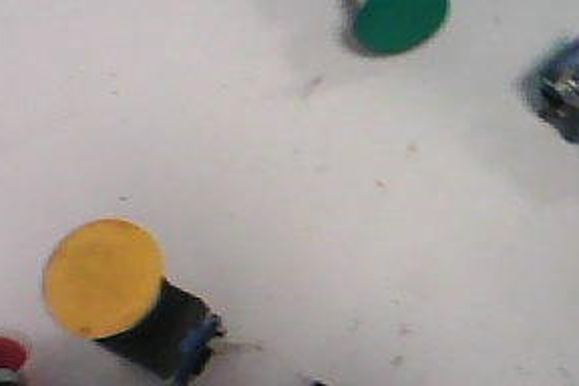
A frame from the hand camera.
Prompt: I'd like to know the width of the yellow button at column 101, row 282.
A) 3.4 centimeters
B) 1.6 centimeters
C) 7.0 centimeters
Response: A

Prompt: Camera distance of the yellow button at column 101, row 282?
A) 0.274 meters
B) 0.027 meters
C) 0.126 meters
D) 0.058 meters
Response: A

